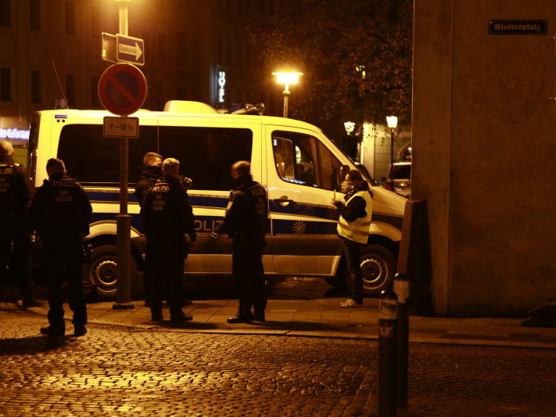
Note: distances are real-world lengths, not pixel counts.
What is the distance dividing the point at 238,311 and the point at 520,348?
2.98 metres

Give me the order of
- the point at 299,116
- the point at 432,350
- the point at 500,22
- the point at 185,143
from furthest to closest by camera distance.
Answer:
the point at 299,116
the point at 185,143
the point at 500,22
the point at 432,350

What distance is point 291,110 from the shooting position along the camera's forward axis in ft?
116

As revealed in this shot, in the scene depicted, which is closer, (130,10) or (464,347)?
(464,347)

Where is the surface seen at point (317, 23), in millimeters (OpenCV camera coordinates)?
(1077, -5004, 27947)

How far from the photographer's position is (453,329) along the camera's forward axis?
10162mm

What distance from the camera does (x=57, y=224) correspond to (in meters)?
9.50

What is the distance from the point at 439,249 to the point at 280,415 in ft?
16.3

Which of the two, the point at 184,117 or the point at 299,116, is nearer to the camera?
the point at 184,117

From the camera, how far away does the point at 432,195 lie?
434 inches

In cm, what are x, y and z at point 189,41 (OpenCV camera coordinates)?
(-501, -948, 5869)

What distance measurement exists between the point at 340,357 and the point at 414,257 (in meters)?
2.72

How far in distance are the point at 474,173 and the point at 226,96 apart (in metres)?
52.7

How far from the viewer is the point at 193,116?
1277 centimetres

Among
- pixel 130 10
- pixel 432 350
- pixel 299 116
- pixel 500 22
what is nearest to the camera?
pixel 432 350

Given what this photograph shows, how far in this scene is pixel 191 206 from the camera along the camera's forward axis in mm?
11623

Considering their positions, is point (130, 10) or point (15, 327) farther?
point (130, 10)

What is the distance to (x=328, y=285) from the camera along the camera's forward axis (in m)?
14.3

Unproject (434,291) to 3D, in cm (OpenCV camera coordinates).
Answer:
(168, 89, 1112)

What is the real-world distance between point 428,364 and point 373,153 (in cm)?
4389

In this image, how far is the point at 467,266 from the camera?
11.0 metres

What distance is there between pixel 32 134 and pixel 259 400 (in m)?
7.02

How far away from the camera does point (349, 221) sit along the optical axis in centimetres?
1189
